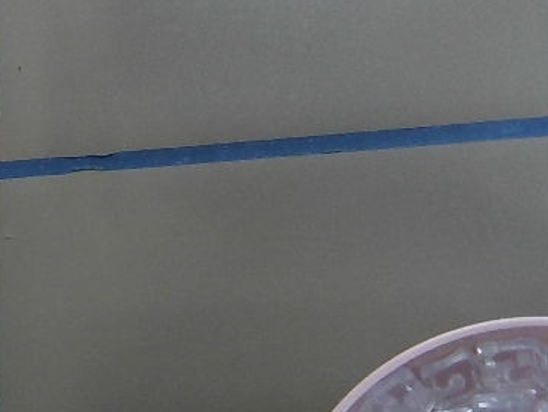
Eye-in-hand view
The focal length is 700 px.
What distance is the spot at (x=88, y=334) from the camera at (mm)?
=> Around 371 mm.
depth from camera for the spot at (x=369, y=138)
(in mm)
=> Around 375 mm.
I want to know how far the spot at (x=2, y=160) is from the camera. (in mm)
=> Around 379 mm.
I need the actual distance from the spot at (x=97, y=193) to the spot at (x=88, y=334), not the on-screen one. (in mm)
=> Around 76 mm.
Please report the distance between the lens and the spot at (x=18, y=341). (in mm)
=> Around 371 mm.
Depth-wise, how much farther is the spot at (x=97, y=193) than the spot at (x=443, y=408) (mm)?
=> Around 61 mm.
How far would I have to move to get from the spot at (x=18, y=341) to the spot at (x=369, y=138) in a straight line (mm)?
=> Around 218 mm.
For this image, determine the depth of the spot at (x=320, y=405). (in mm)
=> Around 365 mm.
